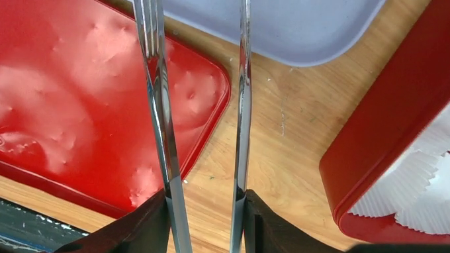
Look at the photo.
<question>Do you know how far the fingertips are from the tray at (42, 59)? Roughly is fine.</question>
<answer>0.15 m.</answer>
